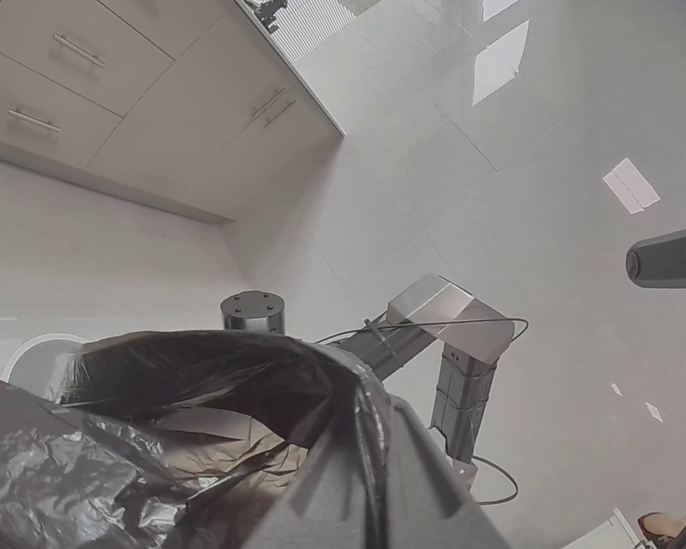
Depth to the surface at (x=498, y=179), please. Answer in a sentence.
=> The distance between the lens and the surface at (x=498, y=179) is 1.117 m.
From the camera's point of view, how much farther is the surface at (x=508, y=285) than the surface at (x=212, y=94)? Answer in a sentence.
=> In this image, the surface at (x=508, y=285) is behind the surface at (x=212, y=94) by roughly 0.275 m.
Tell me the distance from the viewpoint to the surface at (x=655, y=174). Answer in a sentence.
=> The distance between the camera and the surface at (x=655, y=174) comes out to 0.869 m.
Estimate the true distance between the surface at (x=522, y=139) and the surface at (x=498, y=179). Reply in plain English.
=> Straight-line distance, the surface at (x=522, y=139) to the surface at (x=498, y=179): 0.208 m.
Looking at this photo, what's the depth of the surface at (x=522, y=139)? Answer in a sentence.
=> The distance between the camera and the surface at (x=522, y=139) comes out to 1.079 m.
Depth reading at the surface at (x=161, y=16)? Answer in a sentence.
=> Along the camera's viewing axis, the surface at (x=161, y=16) is 0.535 m out.
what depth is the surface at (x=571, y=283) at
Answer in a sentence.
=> Measured from the camera, the surface at (x=571, y=283) is 1.013 m away.
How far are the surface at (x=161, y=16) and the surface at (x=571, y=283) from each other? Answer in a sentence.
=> Measured point to point, the surface at (x=161, y=16) and the surface at (x=571, y=283) are 1.535 m apart.
